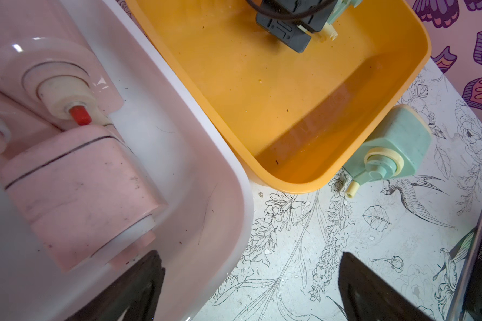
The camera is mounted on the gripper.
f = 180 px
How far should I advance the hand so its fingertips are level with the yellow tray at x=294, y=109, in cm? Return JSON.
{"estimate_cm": 18.6}
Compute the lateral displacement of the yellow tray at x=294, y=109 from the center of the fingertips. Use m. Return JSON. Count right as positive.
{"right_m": 0.060}
